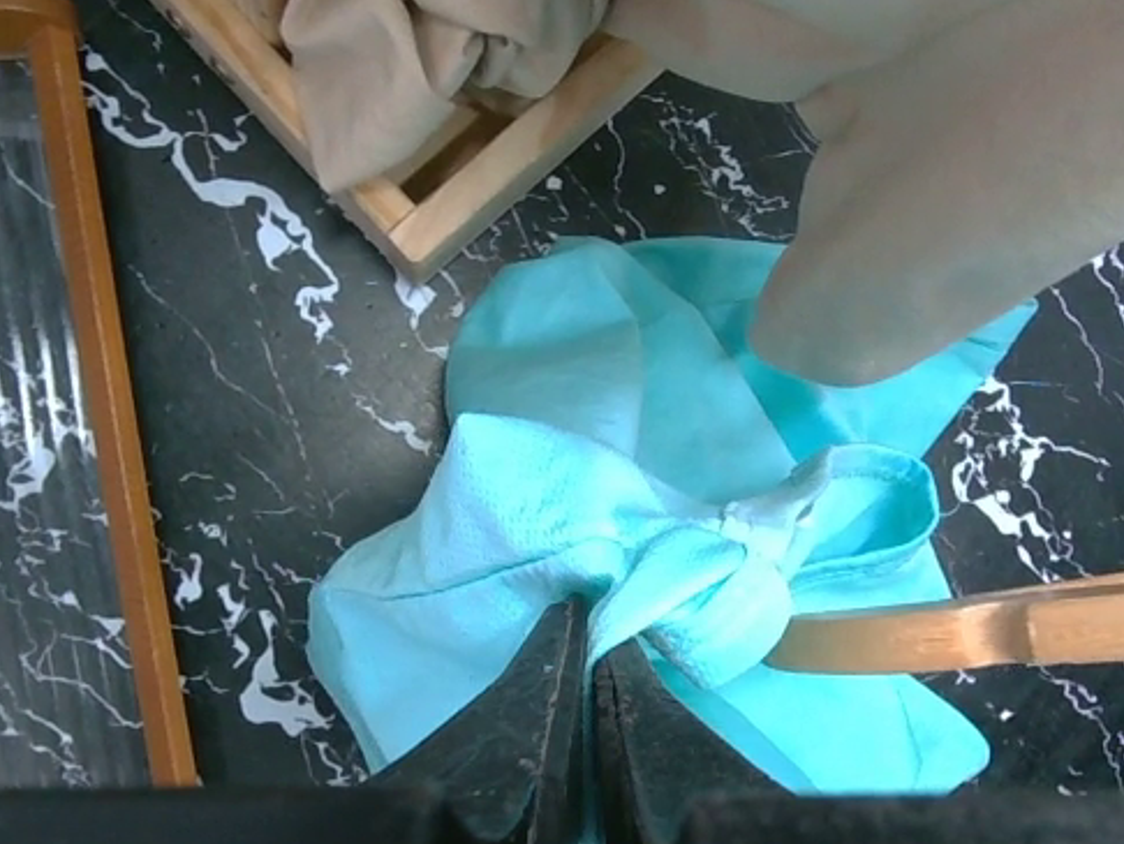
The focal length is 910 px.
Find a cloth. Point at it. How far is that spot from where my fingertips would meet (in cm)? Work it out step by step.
Where the fingertips would meet: pixel (587, 630), depth ~ 14.9 cm
Cloth: pixel (387, 33), depth ~ 28.3 cm
Forward = object depth - fingertip depth = 28.3 - 14.9 = 13.4 cm
Right of the fingertips ~ -6.4 cm
Down from the fingertips ~ -17.0 cm
Straight-line distance = sqrt(forward**2 + right**2 + down**2) = sqrt(13.4**2 + (-6.4)**2 + (-17.0)**2) = 22.6 cm
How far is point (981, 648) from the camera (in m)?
0.154
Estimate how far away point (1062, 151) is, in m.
0.187
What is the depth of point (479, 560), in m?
0.142
